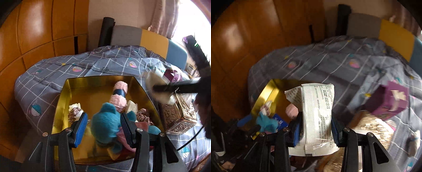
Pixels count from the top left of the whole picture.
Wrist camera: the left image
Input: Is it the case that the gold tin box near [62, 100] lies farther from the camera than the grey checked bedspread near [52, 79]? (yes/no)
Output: No.
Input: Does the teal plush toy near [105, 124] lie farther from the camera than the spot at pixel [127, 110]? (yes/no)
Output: No.
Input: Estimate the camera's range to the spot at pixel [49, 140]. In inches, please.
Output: Close to 2.2in.
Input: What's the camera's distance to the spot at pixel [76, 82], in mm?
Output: 307mm, roughly.
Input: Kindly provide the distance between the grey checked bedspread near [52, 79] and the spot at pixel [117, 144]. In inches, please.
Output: It's about 16.4in.
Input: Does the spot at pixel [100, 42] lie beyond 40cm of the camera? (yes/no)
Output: Yes.
